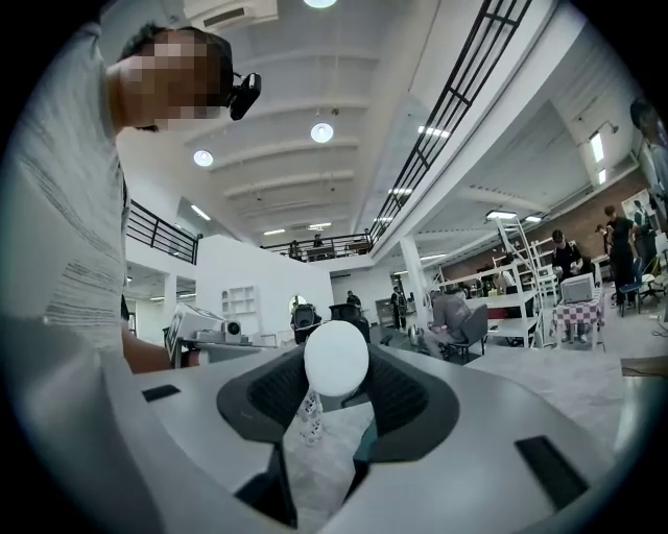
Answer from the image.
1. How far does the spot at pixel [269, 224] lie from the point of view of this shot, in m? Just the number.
5.96
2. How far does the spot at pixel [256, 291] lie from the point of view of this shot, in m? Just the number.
3.56
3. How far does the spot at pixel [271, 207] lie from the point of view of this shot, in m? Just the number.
5.81
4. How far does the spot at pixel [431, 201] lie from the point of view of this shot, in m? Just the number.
2.32
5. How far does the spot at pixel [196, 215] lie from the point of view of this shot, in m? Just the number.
3.92
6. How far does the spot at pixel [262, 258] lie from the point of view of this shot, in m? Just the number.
3.86
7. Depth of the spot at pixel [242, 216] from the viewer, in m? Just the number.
5.59
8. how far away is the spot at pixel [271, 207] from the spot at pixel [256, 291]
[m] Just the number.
3.83
